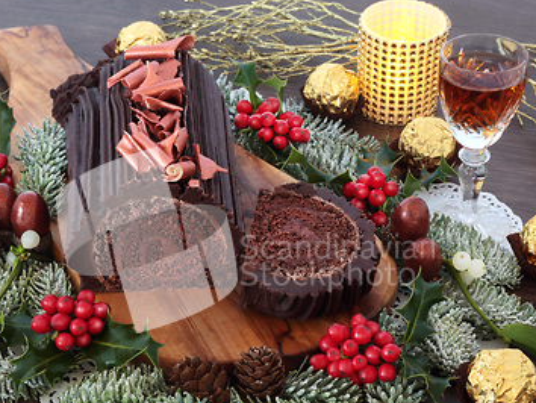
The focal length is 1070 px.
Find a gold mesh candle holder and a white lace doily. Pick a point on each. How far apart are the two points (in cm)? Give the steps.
Gold mesh candle holder: pixel (400, 59), depth ≈ 61.6 cm
White lace doily: pixel (486, 208), depth ≈ 57.8 cm
Offset in the image plane ≈ 9.5 cm
Depth offset = 61.6 − 57.8 = 3.8 cm
Total distance = √(offset in the image plane² + depth offset²) = √(9.5² + 3.8²) = 10.2 cm
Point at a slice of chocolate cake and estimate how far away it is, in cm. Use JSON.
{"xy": [306, 253], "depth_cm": 51.1}
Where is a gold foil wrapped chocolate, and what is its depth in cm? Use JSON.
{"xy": [503, 381], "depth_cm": 46.5}
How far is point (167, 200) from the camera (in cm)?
51.5
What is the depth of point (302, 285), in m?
0.498
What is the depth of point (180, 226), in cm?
52.5
